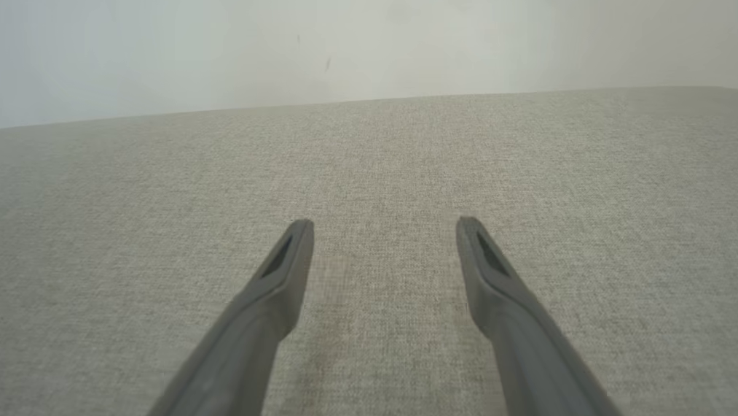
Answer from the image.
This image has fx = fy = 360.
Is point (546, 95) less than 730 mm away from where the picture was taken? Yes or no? yes
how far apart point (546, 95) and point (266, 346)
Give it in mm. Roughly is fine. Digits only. 325
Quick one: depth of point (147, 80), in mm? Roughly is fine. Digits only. 547
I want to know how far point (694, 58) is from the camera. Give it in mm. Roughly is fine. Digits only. 427
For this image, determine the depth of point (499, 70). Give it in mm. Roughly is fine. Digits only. 476
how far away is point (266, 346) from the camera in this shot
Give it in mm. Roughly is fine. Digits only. 77
